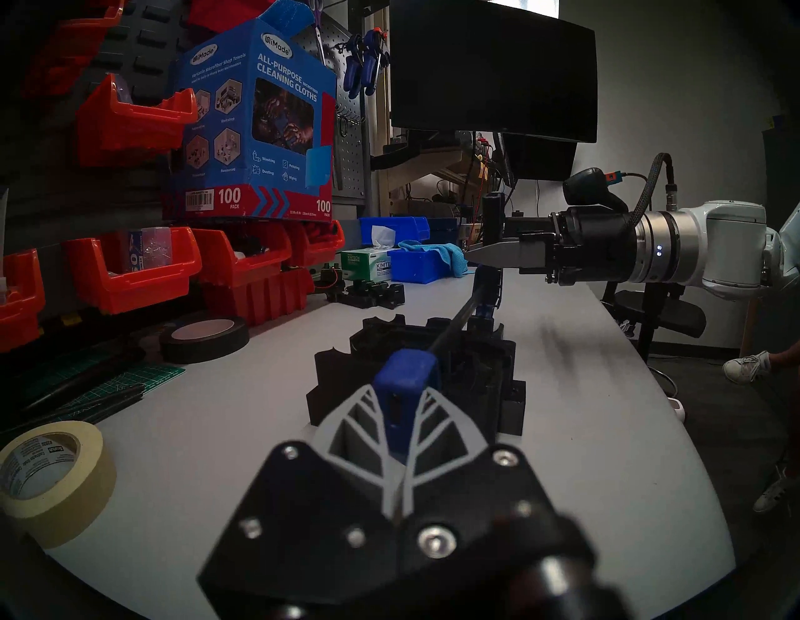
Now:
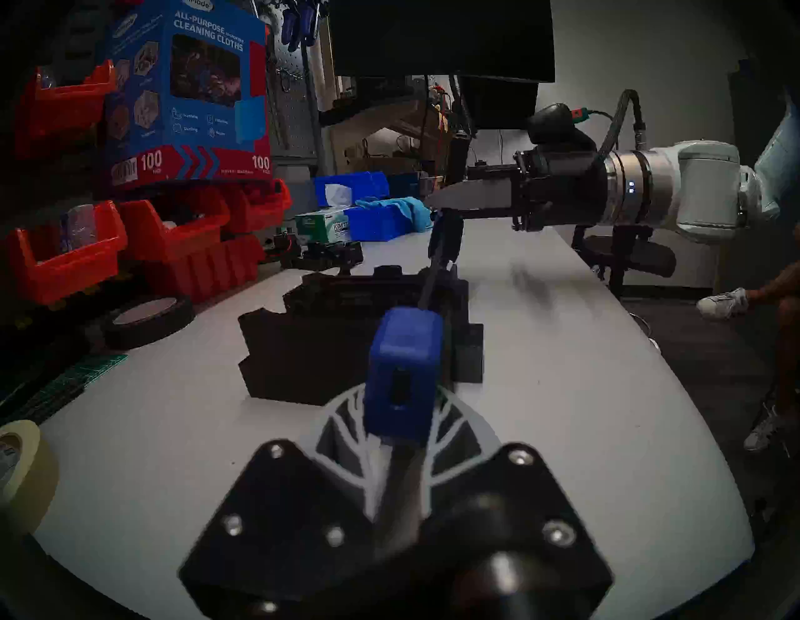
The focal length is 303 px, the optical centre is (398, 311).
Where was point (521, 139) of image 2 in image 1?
[557, 191]
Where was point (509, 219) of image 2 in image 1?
[543, 275]
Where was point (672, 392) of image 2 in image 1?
[686, 455]
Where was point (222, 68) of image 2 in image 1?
[297, 116]
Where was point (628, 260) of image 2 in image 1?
[658, 318]
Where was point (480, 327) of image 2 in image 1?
[523, 384]
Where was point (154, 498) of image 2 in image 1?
[225, 508]
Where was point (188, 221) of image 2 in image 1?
[256, 254]
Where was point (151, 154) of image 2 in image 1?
[229, 190]
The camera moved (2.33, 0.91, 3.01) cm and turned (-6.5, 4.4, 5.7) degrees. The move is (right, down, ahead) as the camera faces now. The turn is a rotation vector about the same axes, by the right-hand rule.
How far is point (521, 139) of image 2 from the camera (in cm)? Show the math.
Match in image 1: (557, 191)
Lens distortion: too large to triangulate
Estimated depth ~ 220.4 cm
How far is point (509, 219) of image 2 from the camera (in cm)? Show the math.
Match in image 1: (543, 275)
Lens distortion: small
With the camera's turn undone = (543, 275) rotated by (6.5, -4.4, -5.7) degrees = (512, 228)
Disparity in y = 228 - 219 = 9 px, too small to triangulate
Estimated depth ~ 82.2 cm
